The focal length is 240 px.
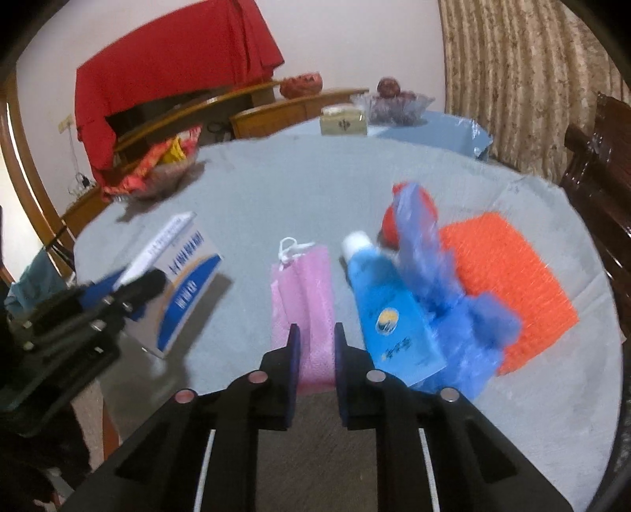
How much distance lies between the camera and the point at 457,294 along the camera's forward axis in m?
0.135

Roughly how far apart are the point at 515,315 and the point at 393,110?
0.663 meters

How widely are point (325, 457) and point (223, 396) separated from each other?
9.3cm

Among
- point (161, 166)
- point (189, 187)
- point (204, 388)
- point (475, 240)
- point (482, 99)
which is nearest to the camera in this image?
point (204, 388)

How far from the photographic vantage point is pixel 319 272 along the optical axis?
0.396 ft

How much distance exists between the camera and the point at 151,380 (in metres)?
0.162

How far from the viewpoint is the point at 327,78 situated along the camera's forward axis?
1.327 meters

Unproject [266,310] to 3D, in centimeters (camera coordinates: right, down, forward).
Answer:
(-4.2, 3.5, 20.3)

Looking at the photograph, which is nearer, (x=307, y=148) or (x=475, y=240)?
(x=475, y=240)

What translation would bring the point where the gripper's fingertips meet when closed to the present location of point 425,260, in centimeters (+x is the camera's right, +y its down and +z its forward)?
(6.6, -4.2, 0.9)

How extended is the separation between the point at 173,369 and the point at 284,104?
1.301 m

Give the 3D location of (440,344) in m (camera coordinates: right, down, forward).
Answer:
(0.071, 0.043, 0.121)

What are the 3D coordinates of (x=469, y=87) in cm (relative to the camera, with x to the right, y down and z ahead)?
(138.0, -163.8, 137.7)

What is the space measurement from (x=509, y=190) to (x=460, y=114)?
2220 millimetres

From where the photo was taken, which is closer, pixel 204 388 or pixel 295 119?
pixel 204 388

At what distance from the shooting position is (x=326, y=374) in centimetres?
10.0

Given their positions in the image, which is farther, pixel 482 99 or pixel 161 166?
pixel 482 99

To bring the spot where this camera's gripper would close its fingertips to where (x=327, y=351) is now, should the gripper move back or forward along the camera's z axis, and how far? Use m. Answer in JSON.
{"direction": "back", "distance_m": 0.026}

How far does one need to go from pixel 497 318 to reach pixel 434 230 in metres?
0.068

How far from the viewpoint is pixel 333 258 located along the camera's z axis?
23.4cm

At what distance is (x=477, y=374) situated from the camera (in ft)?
0.345

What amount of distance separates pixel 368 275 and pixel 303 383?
0.108 meters

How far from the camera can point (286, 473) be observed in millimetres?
107

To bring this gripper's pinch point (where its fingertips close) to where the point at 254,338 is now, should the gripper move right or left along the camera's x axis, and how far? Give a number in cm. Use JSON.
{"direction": "left", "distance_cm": 5.0}

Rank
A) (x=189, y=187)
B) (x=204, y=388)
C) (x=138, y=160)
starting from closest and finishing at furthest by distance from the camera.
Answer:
(x=204, y=388)
(x=189, y=187)
(x=138, y=160)

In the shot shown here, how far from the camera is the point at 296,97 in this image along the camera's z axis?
112.7 centimetres

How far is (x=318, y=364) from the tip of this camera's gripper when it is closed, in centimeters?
2.8
